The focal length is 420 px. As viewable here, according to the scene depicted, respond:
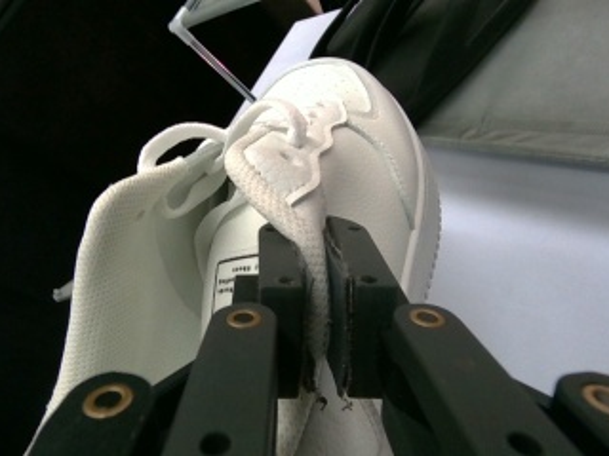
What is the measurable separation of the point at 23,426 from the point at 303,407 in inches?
58.22

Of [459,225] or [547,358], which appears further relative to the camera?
[459,225]

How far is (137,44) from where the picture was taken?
3.923 feet

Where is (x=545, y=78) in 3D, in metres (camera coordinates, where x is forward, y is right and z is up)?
(0.334, 0.186, 0.116)

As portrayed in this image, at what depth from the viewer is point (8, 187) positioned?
41.92 inches

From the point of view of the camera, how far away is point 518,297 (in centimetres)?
27.3

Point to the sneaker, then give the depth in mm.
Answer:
(347, 151), 156 mm

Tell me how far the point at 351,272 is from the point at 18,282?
4.357 feet

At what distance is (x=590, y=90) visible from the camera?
0.306m

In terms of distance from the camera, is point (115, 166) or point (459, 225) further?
point (115, 166)

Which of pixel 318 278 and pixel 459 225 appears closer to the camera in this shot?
pixel 318 278

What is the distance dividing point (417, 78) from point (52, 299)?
1.224 metres

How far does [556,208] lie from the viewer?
0.284m

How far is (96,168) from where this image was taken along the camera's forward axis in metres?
1.205

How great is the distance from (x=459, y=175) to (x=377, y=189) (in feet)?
0.680

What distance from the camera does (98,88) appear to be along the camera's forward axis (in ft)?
3.785

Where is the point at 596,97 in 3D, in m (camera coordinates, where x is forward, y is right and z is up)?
(0.300, 0.201, 0.090)

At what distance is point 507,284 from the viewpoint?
281 millimetres
